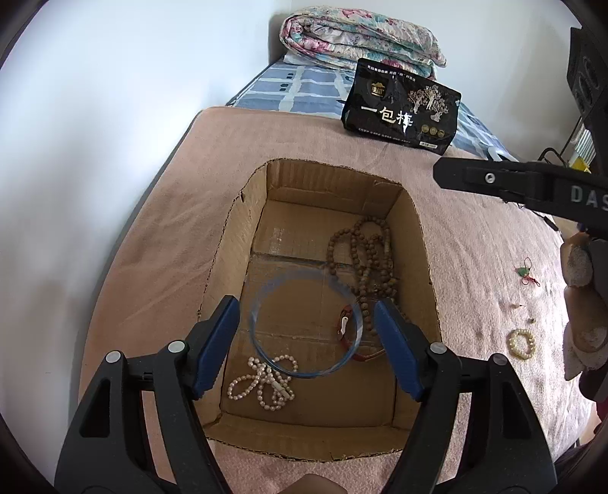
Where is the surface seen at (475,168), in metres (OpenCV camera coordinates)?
(0.090, -0.038, 0.095)

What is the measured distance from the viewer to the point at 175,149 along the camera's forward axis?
0.37m

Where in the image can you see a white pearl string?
(265, 384)

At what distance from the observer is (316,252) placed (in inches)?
9.80

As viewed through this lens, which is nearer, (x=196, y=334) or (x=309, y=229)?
(x=196, y=334)

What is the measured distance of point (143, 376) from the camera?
0.192 feet

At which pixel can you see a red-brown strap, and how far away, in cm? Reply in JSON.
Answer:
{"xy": [348, 326], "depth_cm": 20.2}

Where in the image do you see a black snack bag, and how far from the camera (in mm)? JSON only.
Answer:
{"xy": [399, 106], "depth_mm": 367}

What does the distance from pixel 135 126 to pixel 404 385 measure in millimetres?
381

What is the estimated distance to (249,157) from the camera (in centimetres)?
34.3

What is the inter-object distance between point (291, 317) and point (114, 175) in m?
0.28

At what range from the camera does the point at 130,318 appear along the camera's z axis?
0.18 m

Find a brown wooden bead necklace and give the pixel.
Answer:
(364, 258)

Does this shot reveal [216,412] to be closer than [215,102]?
Yes

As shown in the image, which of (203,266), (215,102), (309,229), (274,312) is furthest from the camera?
(215,102)

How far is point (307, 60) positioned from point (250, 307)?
101.2 cm

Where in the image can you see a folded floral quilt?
(361,38)

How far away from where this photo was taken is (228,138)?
0.37 meters

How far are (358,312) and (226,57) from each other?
627 millimetres

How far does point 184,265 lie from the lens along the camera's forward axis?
0.23 m

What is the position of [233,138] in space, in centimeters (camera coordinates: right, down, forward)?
(-12.4, -17.5, 36.9)

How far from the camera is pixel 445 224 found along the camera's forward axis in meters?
0.30

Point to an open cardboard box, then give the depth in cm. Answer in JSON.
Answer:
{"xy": [243, 227], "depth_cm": 22.4}
